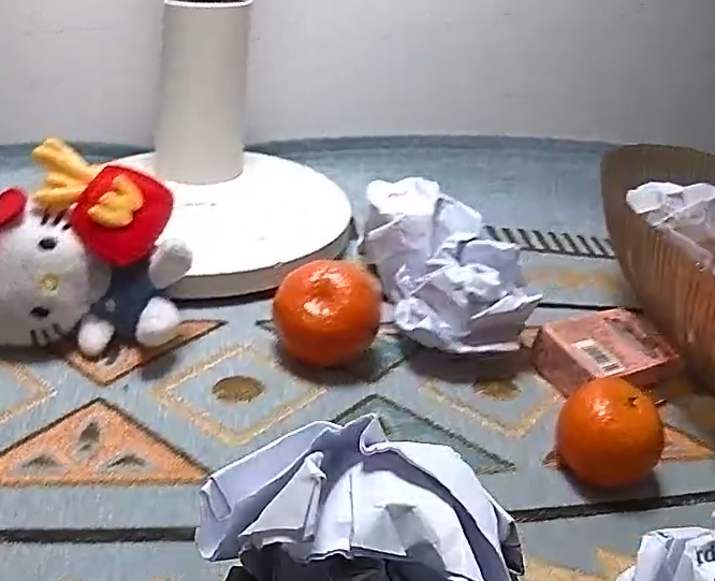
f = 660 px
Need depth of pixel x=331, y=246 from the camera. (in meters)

0.313 meters

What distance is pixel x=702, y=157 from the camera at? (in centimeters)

38.2 centimeters

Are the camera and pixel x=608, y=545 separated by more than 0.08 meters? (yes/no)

yes

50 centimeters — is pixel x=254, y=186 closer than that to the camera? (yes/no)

yes

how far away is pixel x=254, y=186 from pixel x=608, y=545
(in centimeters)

25.6 centimeters

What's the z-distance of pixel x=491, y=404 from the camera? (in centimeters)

24.7 centimeters

